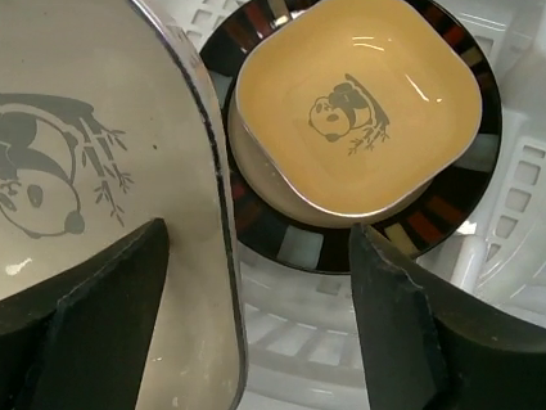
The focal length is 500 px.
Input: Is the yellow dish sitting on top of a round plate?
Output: Yes, the yellow dish is resting on a round plate.
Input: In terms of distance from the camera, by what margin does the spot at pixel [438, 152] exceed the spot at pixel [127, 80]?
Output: 20.2 centimetres
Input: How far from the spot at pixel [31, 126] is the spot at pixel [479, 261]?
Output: 23.1 centimetres
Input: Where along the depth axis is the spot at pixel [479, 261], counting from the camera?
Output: 27.5 centimetres
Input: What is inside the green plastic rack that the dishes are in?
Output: The rack is white, not green; it holds dishes.
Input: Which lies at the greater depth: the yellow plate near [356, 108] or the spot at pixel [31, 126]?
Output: the yellow plate near [356, 108]
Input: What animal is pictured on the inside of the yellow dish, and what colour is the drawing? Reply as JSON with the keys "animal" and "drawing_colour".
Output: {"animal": "panda", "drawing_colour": "grey"}
